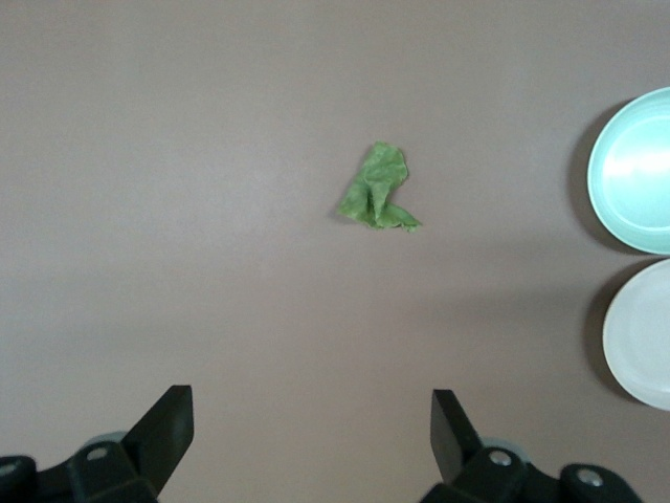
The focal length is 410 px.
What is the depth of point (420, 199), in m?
0.535
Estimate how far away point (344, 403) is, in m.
0.574
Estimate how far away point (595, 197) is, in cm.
49.7
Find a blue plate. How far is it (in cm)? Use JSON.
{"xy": [629, 162], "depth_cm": 50.2}
